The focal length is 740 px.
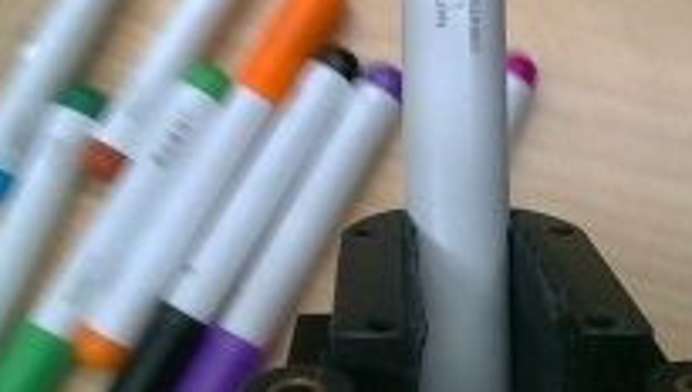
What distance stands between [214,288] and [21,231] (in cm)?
6.0

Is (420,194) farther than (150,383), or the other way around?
(150,383)

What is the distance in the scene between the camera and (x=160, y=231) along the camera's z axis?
21.0cm

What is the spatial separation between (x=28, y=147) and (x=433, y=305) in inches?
6.43

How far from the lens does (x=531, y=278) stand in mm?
91

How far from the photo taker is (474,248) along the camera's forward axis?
102 mm

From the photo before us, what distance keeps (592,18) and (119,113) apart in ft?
0.48

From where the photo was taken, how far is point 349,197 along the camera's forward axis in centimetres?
21.5

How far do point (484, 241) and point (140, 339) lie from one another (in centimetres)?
12.8

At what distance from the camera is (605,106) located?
0.22 metres

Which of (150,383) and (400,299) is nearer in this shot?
(400,299)

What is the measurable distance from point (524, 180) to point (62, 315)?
5.36 inches

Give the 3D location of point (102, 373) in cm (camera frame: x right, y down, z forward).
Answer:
(-7.0, 5.1, 21.4)

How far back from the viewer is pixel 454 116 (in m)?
0.11

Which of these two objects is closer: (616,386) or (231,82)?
(616,386)

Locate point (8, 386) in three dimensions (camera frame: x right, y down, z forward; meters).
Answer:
(-0.091, 0.052, 0.202)

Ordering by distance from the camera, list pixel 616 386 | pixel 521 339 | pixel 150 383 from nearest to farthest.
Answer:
pixel 616 386
pixel 521 339
pixel 150 383

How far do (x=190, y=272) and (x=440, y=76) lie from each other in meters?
0.11

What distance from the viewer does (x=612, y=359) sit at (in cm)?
7.4

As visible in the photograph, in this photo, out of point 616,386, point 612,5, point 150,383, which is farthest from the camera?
point 612,5

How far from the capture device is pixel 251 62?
0.730 feet

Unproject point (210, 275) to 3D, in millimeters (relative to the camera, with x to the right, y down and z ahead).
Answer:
(-37, 22, 205)

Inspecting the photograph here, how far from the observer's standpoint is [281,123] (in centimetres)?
21.7
